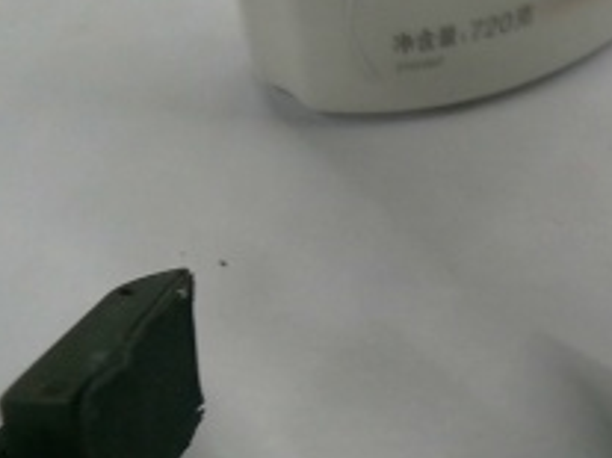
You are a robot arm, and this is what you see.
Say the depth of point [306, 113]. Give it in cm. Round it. 16
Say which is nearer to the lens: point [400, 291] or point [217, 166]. point [400, 291]
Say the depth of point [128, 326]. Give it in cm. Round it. 8
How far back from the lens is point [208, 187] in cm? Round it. 15
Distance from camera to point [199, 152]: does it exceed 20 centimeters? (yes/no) no
